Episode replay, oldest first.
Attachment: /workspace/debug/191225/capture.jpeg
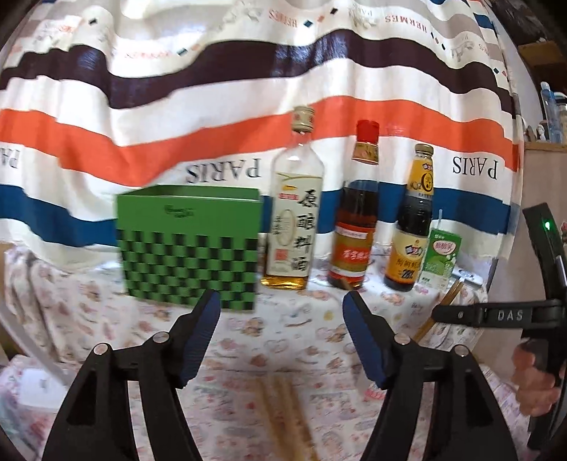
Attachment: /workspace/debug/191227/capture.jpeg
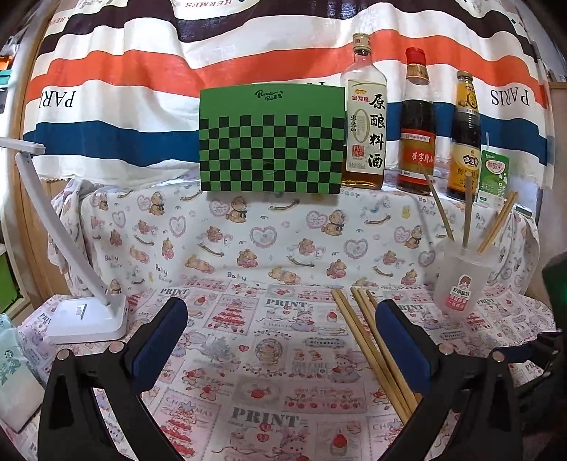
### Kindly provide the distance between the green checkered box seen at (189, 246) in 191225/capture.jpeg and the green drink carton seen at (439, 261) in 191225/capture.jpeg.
Around 41.1cm, point to point.

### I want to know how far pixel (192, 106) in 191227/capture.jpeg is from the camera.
Looks like 28.7cm.

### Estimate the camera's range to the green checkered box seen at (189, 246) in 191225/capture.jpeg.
Roughly 22.6cm.

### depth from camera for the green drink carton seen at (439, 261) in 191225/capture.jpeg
Roughly 34.2cm.

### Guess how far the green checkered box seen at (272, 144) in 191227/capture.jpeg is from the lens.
That's 24.4cm.

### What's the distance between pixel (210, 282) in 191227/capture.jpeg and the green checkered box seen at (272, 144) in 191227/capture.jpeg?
Close to 21.9cm.

